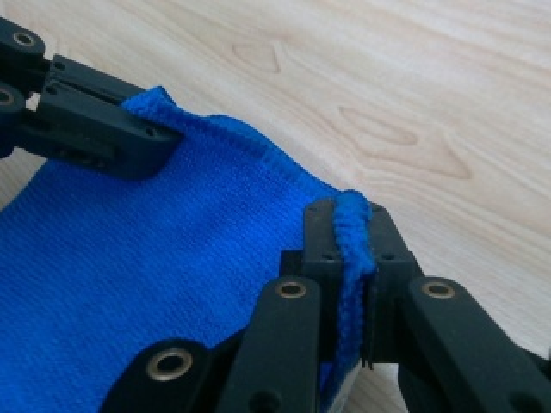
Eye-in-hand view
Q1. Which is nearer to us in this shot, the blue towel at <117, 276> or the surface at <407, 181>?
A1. the blue towel at <117, 276>

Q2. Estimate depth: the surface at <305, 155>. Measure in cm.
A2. ~15.5 centimetres

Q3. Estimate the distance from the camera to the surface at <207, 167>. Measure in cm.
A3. ~11.6 centimetres

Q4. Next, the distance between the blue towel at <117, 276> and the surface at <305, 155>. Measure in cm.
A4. ~8.2 centimetres

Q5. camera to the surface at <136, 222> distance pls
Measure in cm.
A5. ~11.9 centimetres

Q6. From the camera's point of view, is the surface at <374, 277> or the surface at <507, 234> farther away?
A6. the surface at <507, 234>

